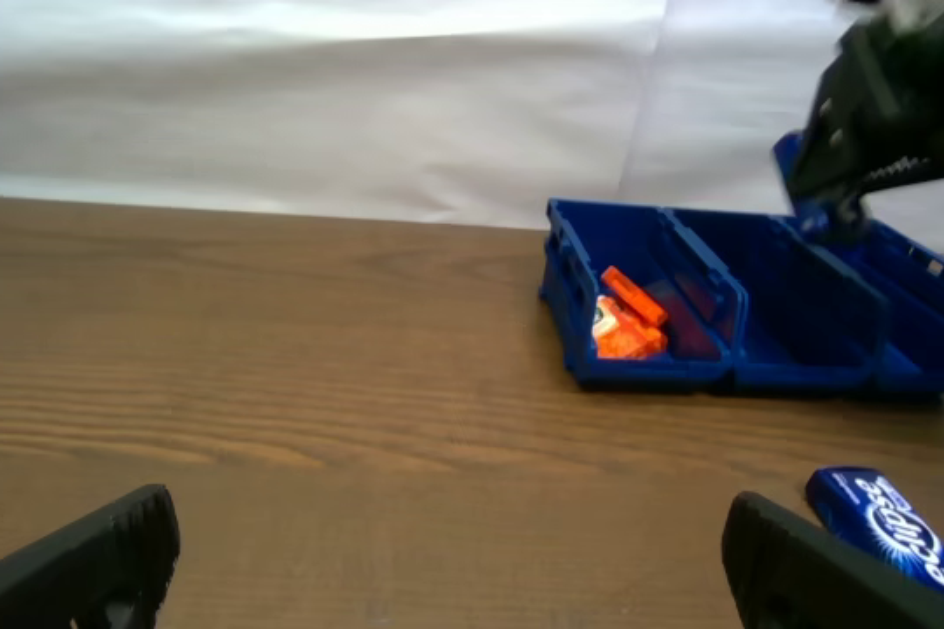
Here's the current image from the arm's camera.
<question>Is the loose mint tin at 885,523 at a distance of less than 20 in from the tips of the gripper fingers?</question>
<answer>yes</answer>
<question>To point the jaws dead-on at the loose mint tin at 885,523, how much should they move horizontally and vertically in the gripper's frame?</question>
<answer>8.4 in to the right, 5.6 in down</answer>
